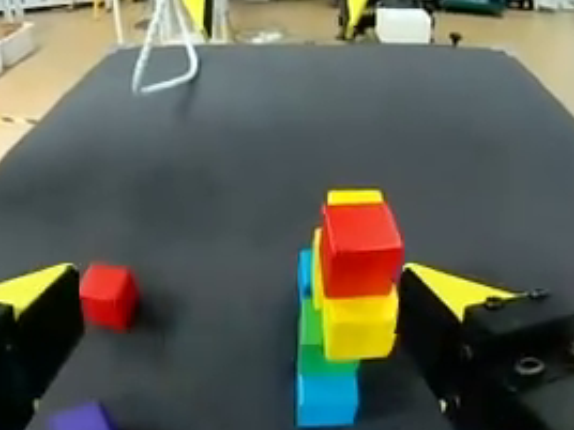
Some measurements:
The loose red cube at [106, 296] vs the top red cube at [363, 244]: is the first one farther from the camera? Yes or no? yes
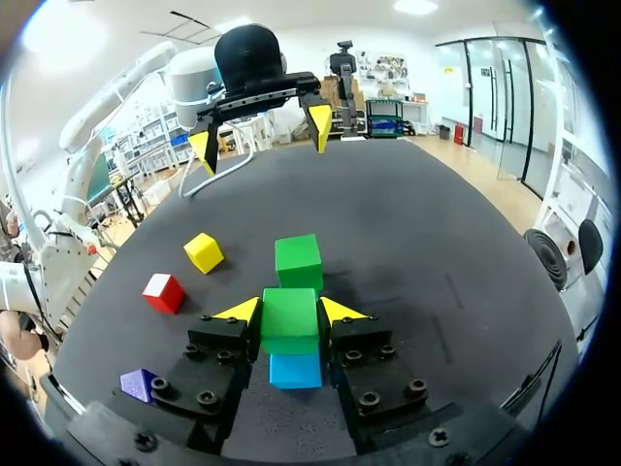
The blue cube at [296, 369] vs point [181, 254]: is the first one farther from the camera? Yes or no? no
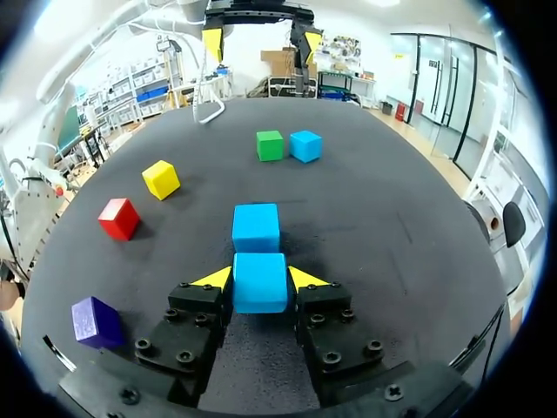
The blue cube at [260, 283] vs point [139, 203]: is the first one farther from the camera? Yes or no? no
